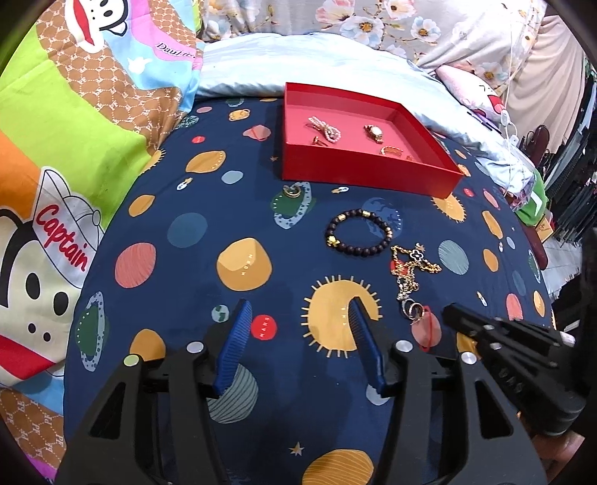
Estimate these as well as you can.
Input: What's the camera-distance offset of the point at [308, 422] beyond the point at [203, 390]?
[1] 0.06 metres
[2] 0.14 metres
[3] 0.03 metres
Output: [1] 0.06 metres
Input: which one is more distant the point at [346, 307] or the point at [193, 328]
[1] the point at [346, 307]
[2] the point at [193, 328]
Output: [1] the point at [346, 307]
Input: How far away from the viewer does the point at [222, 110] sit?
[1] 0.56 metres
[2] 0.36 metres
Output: [2] 0.36 metres
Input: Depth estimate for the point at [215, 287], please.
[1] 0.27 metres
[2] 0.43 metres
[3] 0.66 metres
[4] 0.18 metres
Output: [4] 0.18 metres
